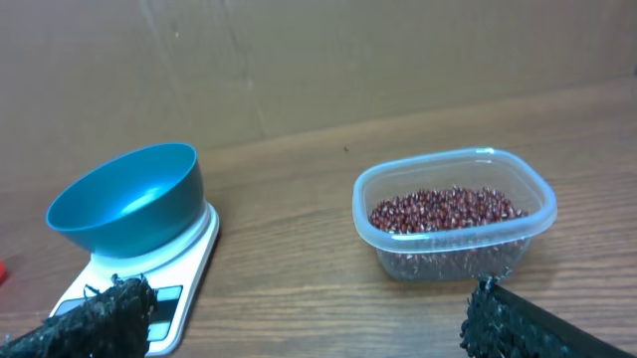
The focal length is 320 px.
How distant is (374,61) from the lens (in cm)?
56.0

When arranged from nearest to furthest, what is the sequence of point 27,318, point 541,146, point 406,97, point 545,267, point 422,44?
point 545,267
point 27,318
point 541,146
point 422,44
point 406,97

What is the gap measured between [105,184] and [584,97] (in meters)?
0.724

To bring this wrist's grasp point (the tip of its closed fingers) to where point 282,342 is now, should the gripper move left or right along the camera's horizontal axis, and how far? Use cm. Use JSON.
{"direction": "left", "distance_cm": 2.8}

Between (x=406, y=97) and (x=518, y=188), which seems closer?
(x=518, y=188)

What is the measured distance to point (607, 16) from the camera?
504 mm

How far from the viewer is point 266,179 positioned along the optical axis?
51.1 cm

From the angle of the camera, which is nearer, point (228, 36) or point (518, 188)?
point (518, 188)

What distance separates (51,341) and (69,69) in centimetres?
71.5

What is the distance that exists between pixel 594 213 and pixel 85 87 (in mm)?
804

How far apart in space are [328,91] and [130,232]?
0.404 m

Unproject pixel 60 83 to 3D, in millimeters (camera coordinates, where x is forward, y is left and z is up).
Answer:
(610, 488, 180)

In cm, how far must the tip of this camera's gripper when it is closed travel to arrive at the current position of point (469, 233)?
18.0

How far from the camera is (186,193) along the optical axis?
0.350 metres

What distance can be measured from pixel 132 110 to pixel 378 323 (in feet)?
1.988

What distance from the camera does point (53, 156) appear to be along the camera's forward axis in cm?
69.7

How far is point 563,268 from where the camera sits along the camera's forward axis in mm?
275

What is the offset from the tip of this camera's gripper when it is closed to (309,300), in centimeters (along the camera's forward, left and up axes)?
(20.8, 0.6, -8.1)

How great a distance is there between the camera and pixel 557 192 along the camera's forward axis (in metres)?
0.351

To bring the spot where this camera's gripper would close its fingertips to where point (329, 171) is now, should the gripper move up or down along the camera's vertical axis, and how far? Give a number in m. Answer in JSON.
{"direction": "up", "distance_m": 0.044}

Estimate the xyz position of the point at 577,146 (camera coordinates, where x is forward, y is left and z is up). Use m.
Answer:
(0.410, -0.336, 0.039)

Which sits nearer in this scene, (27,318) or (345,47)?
(27,318)

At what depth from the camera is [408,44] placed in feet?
1.780

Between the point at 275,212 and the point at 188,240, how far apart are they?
0.115 m

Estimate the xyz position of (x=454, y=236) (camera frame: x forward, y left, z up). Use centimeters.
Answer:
(23.7, -10.2, -4.3)

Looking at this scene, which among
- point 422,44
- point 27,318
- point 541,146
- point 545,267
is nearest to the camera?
point 545,267

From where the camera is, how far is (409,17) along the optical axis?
521 mm
